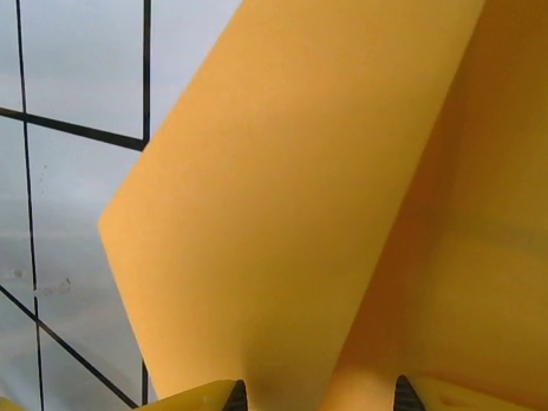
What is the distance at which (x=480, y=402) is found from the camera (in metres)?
0.072

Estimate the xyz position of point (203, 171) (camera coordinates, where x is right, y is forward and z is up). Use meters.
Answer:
(-0.015, 0.104, 0.007)

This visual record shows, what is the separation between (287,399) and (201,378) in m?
0.023

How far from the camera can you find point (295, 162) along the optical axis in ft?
0.296

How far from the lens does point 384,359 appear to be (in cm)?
9.7

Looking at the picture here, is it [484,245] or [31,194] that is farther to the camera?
[31,194]

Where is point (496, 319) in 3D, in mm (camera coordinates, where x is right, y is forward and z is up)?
(40, 79, -20)

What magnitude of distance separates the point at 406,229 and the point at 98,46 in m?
0.129

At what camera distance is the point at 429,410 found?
70mm

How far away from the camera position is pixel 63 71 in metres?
0.187

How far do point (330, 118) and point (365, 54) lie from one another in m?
0.013

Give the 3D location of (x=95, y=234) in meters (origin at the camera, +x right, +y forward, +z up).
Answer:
(-0.069, 0.185, -0.011)

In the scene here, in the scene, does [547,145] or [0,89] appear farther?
[0,89]

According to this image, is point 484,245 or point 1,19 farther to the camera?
point 1,19

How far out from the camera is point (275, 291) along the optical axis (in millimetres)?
95

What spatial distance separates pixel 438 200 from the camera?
85mm

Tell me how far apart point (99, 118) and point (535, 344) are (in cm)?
15.3

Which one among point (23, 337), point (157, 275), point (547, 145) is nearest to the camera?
point (547, 145)

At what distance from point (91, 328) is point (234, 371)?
0.114m

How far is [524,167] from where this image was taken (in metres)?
0.074

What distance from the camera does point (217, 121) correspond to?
0.333ft

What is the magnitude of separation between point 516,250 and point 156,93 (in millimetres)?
111

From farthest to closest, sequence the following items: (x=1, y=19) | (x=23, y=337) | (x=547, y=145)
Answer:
(x=23, y=337) > (x=1, y=19) > (x=547, y=145)
